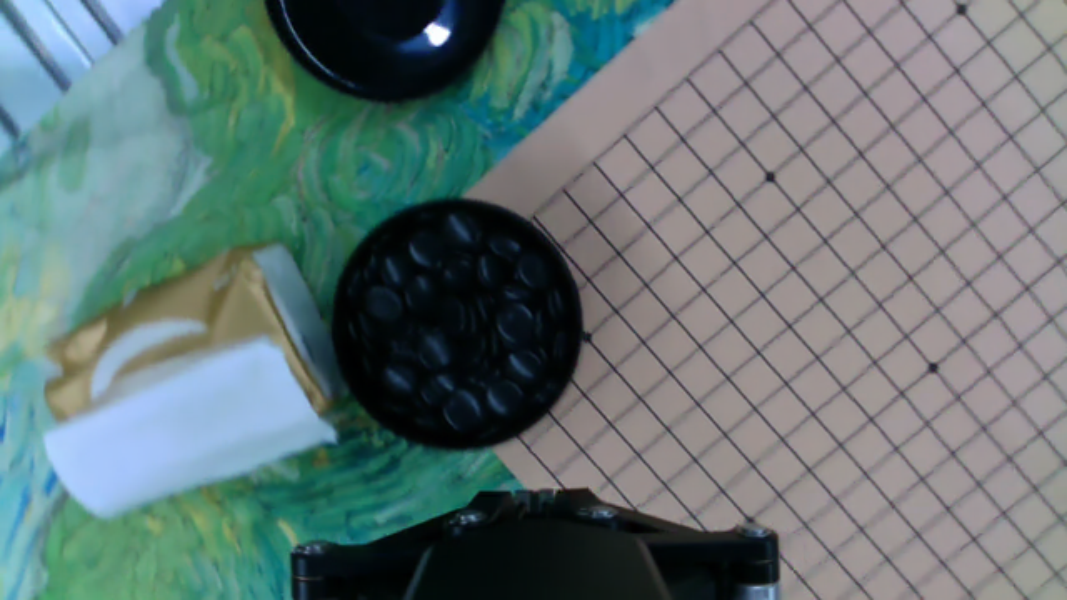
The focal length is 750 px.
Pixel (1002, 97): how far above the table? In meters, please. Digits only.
0.000

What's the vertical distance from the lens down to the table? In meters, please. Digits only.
0.429

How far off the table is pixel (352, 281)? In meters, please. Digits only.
0.042

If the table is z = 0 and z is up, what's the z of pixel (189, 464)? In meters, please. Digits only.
0.048

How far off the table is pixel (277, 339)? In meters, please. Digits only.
0.055

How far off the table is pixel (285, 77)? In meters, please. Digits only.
0.000

